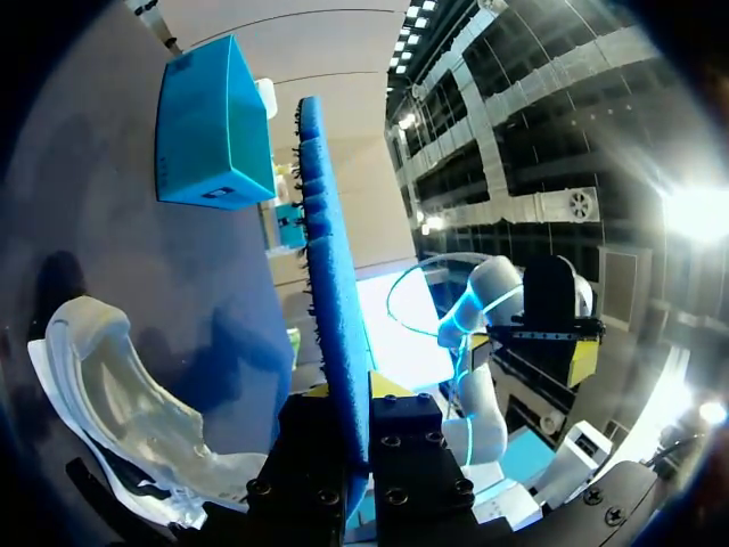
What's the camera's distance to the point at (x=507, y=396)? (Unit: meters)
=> Maybe 4.97 meters.
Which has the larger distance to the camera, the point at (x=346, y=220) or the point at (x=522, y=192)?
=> I'd go with the point at (x=522, y=192).
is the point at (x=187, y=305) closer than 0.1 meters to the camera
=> No
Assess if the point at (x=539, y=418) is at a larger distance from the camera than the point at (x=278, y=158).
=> Yes
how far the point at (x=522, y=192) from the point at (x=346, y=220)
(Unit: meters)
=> About 3.66 meters.
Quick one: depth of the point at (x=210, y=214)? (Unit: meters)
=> Maybe 0.46 meters.
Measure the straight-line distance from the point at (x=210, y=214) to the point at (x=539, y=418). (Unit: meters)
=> I get 6.83 meters.
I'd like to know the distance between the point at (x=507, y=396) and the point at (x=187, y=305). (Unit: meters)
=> About 6.90 meters apart.
